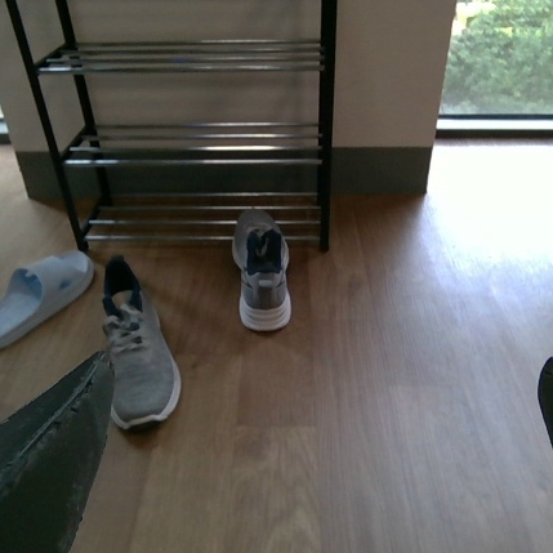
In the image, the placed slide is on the left.
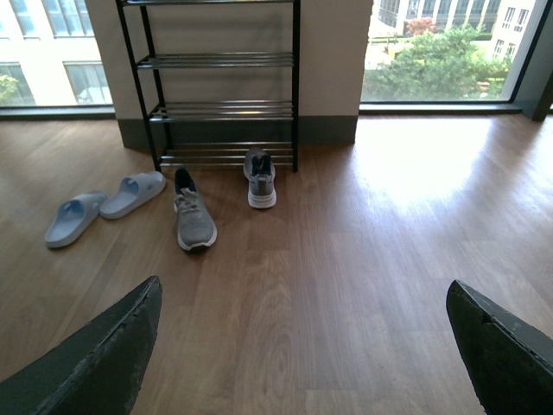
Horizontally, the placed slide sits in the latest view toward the left.
